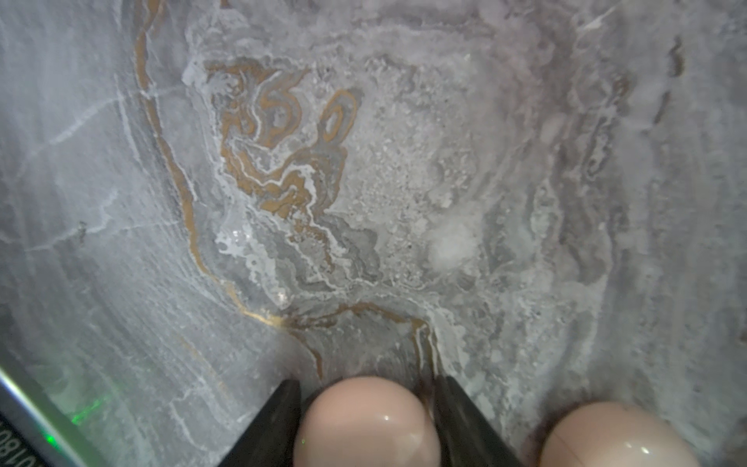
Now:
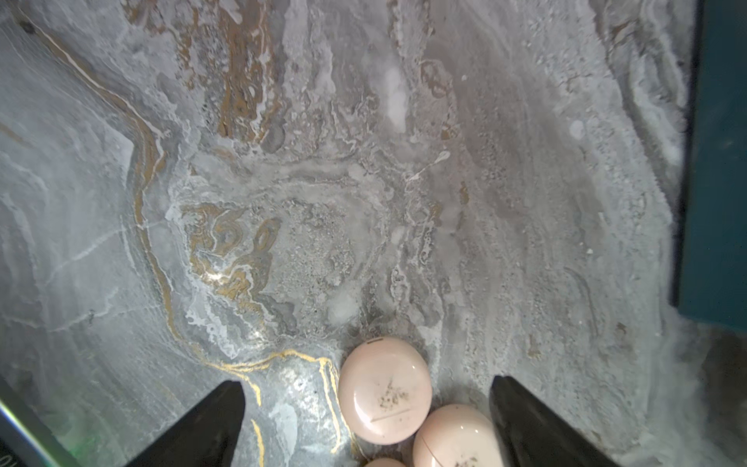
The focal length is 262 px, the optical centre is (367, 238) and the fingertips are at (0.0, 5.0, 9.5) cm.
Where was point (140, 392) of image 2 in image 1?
[154, 346]
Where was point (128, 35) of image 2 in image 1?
out of view
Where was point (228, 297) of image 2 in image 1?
[278, 215]
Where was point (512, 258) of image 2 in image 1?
[742, 179]
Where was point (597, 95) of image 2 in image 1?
out of view
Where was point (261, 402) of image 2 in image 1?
[323, 374]
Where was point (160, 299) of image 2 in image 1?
[179, 212]
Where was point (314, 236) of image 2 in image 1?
[415, 122]
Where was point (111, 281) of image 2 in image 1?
[107, 179]
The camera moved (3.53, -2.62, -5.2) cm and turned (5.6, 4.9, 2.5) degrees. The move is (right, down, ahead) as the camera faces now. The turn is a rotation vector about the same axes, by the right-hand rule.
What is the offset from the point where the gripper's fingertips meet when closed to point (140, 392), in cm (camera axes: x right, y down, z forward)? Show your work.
Same point in image 1: (154, 346)
Lens distortion: small
Corrected for the turn = (154, 346) rotated by (-5.6, -4.9, -2.5) degrees = (108, 399)
Disparity in x = 108 - 140 = -32 px
Pixels from centre = 108 - 367 = -259 px
Depth = (focal length * move right - pixels from centre * move ahead) / disparity = (262 * 3.53 - (-259) * (-5.2)) / (-32) = (924.86 - 1346.8) / (-32) = -421.94 / (-32) = 13.2 cm
Right of the camera: about -11.5 cm
Down from the camera: about 7.2 cm
From the fingertips = (right, down, depth) - fingertips = (-11.5, 7.2, 13.2) - (0.0, 5.0, 9.5) = (-11.5, 2.2, 3.7) cm
Between the fingers? no
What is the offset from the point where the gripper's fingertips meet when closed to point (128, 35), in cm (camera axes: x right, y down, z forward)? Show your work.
Same point in image 1: out of view, so can't triangulate
Estimated depth: about 13.0 cm
Right of the camera: about -11.8 cm
Down from the camera: about -9.5 cm
From the fingertips = (right, down, depth) - fingertips = (-11.8, -9.5, 13.0) - (0.0, 5.0, 9.5) = (-11.8, -14.5, 3.5) cm
Between the fingers? no
